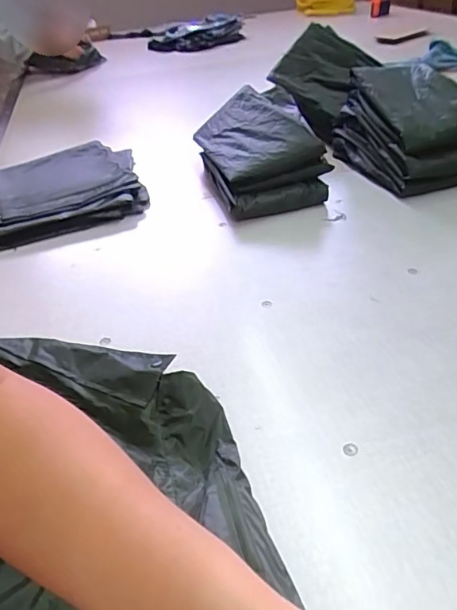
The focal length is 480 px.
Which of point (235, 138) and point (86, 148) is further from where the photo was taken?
point (86, 148)

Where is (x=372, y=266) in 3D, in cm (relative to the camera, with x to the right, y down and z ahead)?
(21.1, -5.6, 69.7)

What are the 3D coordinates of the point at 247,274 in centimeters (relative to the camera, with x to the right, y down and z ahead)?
(3.0, -4.6, 72.3)

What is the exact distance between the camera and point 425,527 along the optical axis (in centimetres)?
39.9

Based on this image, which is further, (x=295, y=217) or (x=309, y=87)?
(x=309, y=87)

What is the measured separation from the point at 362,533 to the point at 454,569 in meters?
0.07

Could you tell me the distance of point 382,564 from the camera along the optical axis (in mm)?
376

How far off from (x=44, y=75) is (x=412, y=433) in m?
2.07

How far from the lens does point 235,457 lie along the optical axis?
1.477ft

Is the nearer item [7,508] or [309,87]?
[7,508]

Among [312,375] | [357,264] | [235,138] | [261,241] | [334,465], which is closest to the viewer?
[334,465]

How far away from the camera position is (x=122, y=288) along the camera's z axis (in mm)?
767

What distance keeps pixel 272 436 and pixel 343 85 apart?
91.7 centimetres

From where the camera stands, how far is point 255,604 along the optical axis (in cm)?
18.6

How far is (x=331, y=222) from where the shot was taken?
82.3cm

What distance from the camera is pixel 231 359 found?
0.57m

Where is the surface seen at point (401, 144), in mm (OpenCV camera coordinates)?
(304, -283, 839)

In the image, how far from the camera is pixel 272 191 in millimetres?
854

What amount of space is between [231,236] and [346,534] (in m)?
0.53

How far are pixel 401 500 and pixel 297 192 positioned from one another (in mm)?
592

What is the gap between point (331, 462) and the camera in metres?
0.46

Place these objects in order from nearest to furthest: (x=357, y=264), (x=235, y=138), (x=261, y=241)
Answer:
(x=357, y=264)
(x=261, y=241)
(x=235, y=138)
